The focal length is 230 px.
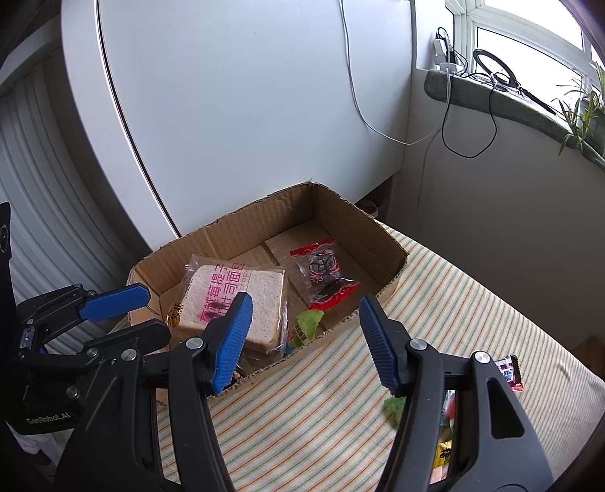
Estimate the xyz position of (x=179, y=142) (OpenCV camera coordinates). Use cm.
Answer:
(-13.6, -10.5, 21.3)

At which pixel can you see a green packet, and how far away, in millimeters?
(306, 326), 193 millimeters

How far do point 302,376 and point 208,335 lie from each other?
146 millimetres

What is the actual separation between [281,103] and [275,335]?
0.918 ft

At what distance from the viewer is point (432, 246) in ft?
2.246

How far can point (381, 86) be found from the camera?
0.393 meters

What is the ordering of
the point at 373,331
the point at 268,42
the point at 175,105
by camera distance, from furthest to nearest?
the point at 268,42 → the point at 175,105 → the point at 373,331

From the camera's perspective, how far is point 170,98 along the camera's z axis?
177mm

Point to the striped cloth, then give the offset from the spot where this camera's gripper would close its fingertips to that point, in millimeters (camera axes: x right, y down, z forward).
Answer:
(325, 397), offset (18, 104, 43)

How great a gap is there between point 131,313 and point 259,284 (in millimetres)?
136

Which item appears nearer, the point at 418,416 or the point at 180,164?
the point at 418,416

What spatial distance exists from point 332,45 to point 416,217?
22.51 inches

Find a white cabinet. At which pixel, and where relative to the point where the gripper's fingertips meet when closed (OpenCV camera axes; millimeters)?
(246, 114), offset (-72, -191, 123)

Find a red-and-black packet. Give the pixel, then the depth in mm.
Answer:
(325,273), 221 mm

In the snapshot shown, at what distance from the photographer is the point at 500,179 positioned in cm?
40.5

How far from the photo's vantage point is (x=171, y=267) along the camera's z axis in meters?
0.246

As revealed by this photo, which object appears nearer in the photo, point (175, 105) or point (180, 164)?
point (175, 105)

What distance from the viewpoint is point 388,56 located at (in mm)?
355

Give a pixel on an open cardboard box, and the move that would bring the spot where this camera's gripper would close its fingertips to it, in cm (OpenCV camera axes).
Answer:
(352, 223), offset (5.3, -5.4, 12.9)

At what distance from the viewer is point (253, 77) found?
0.746ft

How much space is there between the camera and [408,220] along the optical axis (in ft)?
2.362

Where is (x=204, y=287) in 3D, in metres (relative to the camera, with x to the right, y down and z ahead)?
(-0.096, 0.046, 0.208)
